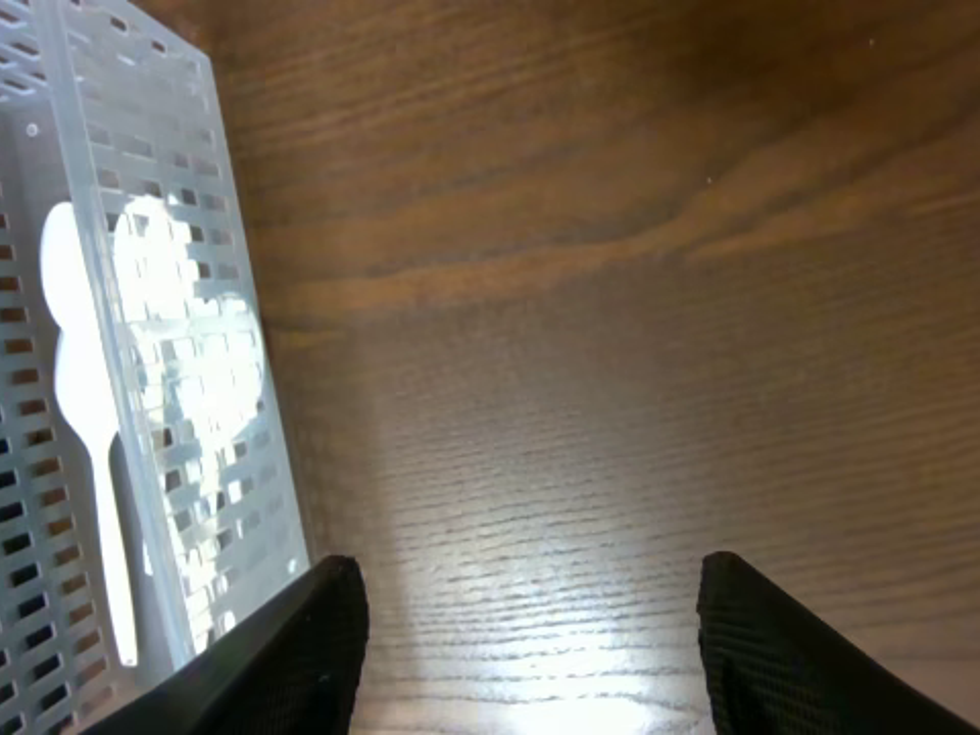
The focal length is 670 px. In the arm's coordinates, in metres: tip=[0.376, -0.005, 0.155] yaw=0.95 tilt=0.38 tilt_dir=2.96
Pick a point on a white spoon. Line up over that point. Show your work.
White spoon: pixel (84, 390)
Going straight down, the gripper lands at: (594, 417)
Gap right in the image ≈ -0.222 m
Gap up in the image ≈ 0.005 m
Image right, in the arm's axes = (cos(yaw), sin(yaw)) = (cos(0.95), sin(0.95)) = (0.582, 0.813)
Image up, in the arm's axes = (-sin(yaw), cos(yaw)) = (-0.813, 0.582)
Move = gap right × image right + gap up × image up = -0.222 × (0.582, 0.813) + 0.005 × (-0.813, 0.582) = (-0.133, -0.178) m
Goal = tip + move = (0.376, -0.005) + (-0.133, -0.178) = (0.243, -0.183) m
Length of the move = √((-0.133)² + (-0.178)²) = 0.222 m
Lined up to begin with (within 0.02 m)? 0.222 ≥ 0.02, so no
